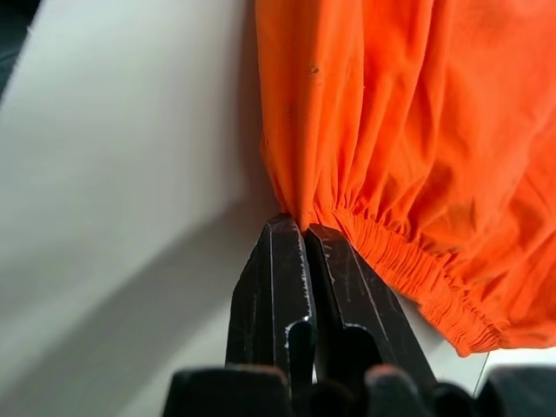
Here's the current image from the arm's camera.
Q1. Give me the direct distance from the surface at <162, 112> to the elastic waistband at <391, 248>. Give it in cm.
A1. Just about 8.8 centimetres.

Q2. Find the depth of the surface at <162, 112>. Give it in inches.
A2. It's roughly 3.6 inches from the lens.

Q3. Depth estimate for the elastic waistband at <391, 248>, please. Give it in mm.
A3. The elastic waistband at <391, 248> sits about 124 millimetres away.

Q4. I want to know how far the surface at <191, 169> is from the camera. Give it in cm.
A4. 9.9 centimetres or so.

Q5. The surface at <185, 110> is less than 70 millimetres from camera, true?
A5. no

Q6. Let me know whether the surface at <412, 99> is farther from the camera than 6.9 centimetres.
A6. yes

